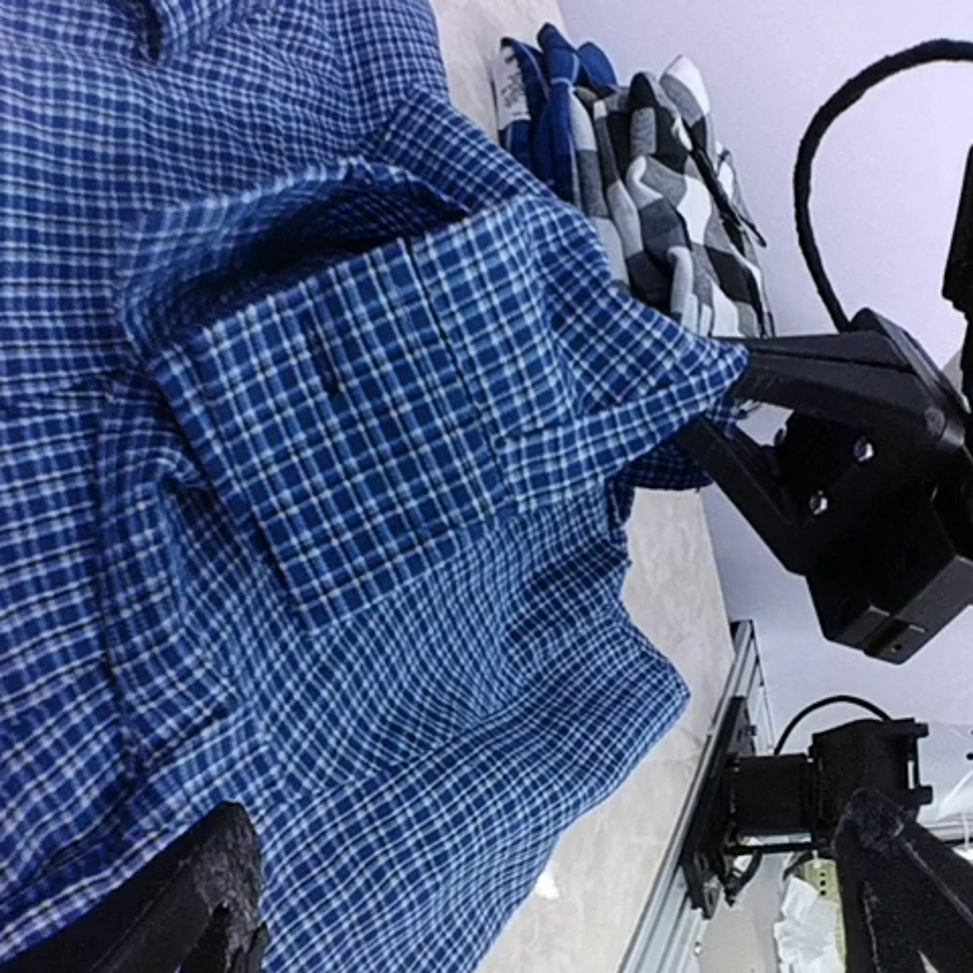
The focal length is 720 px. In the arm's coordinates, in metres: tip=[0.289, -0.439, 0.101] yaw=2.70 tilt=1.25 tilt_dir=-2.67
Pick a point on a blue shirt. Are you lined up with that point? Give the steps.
Blue shirt: pixel (276, 394)
Spot straight below the gripper: (204, 805)
Offset right in the picture ~ -0.015 m (measured parallel to the ground, though from here the point appears right of the landing spot)
Offset up in the picture ~ 0.081 m
Picture right, in the arm's axes = (cos(yaw), sin(yaw)) = (cos(2.70), sin(2.70)) = (-0.904, 0.427)
Picture up, in the arm's axes = (-sin(yaw), cos(yaw)) = (-0.427, -0.904)
Move = offset right * picture right + offset up * picture up = -0.015 * (-0.904, 0.427) + 0.081 * (-0.427, -0.904) = (-0.021, -0.080) m
Target = tip + move = (0.289, -0.439) + (-0.021, -0.080) = (0.268, -0.519) m
Length of the move = sqrt((-0.021)**2 + (-0.080)**2) = 0.083 m
Lined up (within 0.02 m)? 0.083 >= 0.02, so no
